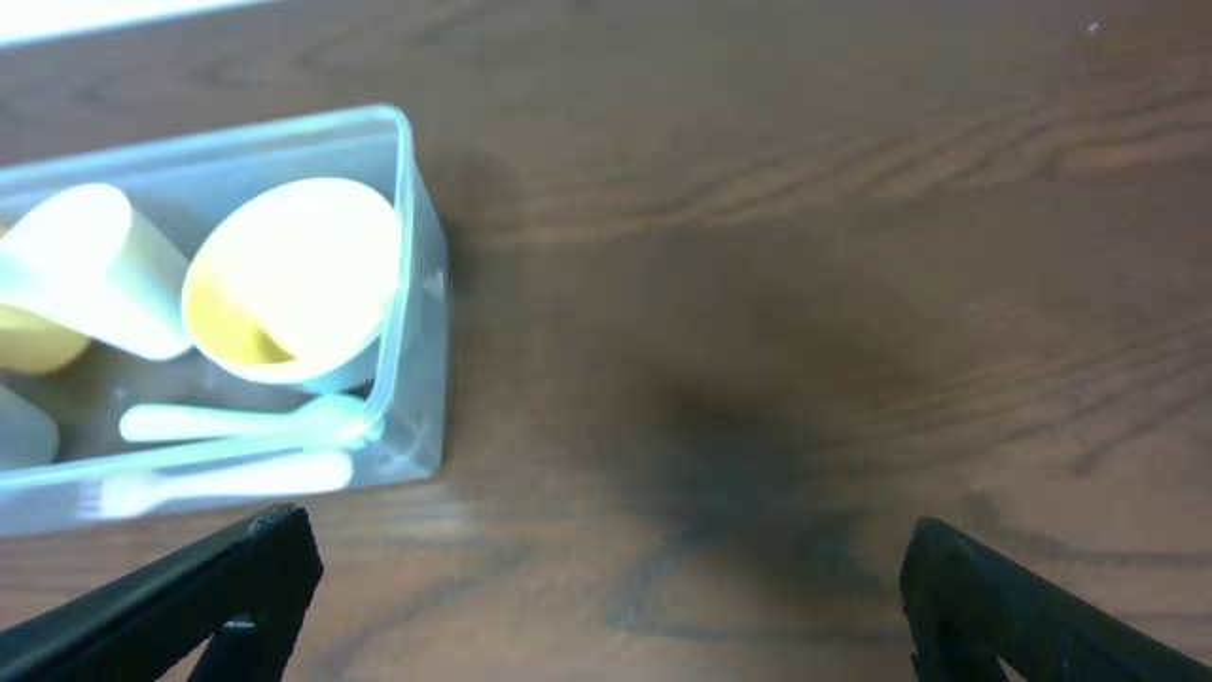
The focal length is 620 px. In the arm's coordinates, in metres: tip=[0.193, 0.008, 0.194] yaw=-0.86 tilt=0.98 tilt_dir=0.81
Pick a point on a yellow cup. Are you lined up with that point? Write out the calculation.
Yellow cup: pixel (40, 343)
Spot straight below the gripper: (669, 657)
Error right in the picture: about -0.357 m
Error up in the picture: about 0.160 m
Picture right, in the arm's axes = (cos(yaw), sin(yaw)) = (cos(-0.86), sin(-0.86)) = (0.652, -0.758)
Picture up, in the arm's axes = (-sin(yaw), cos(yaw)) = (0.758, 0.652)
Move = error right * picture right + error up * picture up = -0.357 * (0.652, -0.758) + 0.160 * (0.758, 0.652) = (-0.111, 0.375) m
Goal = tip + move = (0.193, 0.008) + (-0.111, 0.375) = (0.082, 0.383) m
Length of the move = sqrt((-0.111)^2 + 0.375^2) = 0.391 m
Lined up (within 0.02 m)? 0.391 >= 0.02, so no
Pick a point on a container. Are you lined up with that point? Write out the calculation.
Container: pixel (192, 177)
Spot straight below the gripper: (669, 657)
Error right in the picture: about -0.245 m
Error up in the picture: about 0.228 m
Picture right, in the arm's axes = (cos(yaw), sin(yaw)) = (cos(-0.86), sin(-0.86)) = (0.652, -0.758)
Picture up, in the arm's axes = (-sin(yaw), cos(yaw)) = (0.758, 0.652)
Move = error right * picture right + error up * picture up = -0.245 * (0.652, -0.758) + 0.228 * (0.758, 0.652) = (0.013, 0.334) m
Goal = tip + move = (0.193, 0.008) + (0.013, 0.334) = (0.206, 0.342) m
Length of the move = sqrt(0.013^2 + 0.334^2) = 0.334 m
Lined up (within 0.02 m)? 0.334 >= 0.02, so no
